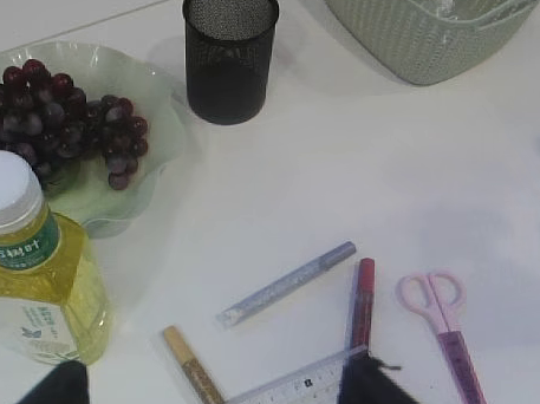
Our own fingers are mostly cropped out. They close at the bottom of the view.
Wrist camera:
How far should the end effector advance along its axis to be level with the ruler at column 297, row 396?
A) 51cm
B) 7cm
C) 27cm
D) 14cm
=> C)
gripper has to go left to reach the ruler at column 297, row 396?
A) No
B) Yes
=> A)
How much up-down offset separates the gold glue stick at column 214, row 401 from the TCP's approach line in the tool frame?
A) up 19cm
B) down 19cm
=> B)
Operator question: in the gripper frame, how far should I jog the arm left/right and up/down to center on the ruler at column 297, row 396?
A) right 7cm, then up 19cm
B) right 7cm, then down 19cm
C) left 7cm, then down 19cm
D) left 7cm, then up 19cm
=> B)
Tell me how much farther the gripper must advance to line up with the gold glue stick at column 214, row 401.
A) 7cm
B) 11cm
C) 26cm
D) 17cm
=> C)
